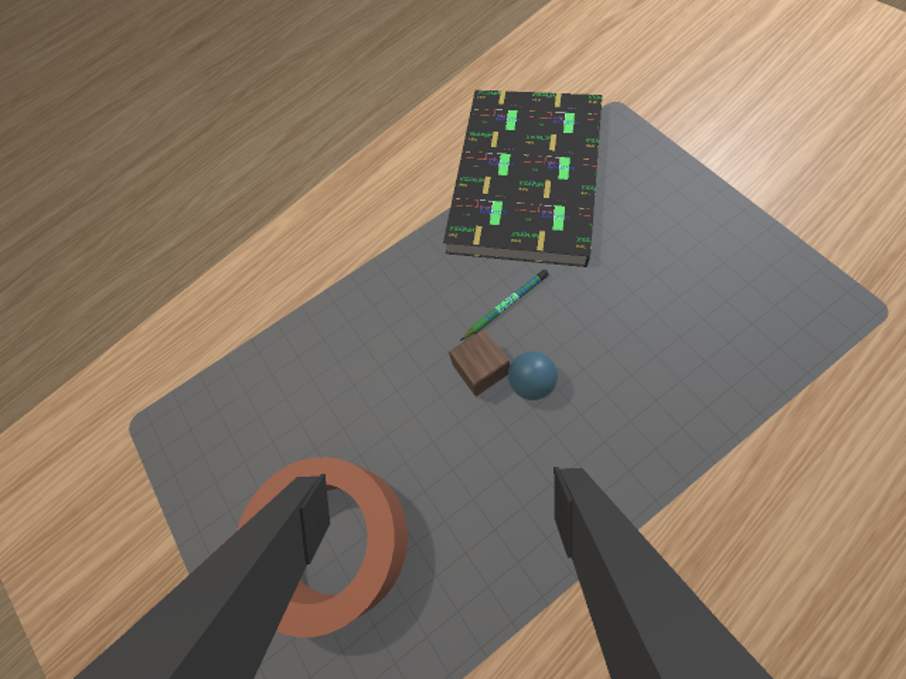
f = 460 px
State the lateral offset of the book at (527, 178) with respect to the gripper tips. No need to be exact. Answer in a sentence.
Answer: For the fingers to line up with the book at (527, 178), the hand should shift 7 cm to the right.
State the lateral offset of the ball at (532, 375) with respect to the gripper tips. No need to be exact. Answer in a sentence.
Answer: For the fingers to line up with the ball at (532, 375), the hand should shift 6 cm to the right.
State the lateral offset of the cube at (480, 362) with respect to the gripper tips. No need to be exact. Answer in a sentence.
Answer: For the fingers to line up with the cube at (480, 362), the hand should shift 2 cm to the right.
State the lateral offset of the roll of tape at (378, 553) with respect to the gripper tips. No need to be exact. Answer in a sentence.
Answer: For the fingers to line up with the roll of tape at (378, 553), the hand should shift 5 cm to the left.
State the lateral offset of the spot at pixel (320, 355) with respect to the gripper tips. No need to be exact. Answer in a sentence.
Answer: For the fingers to line up with the spot at pixel (320, 355), the hand should shift 12 cm to the left.
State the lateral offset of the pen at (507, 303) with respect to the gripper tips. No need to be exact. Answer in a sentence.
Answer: For the fingers to line up with the pen at (507, 303), the hand should shift 4 cm to the right.
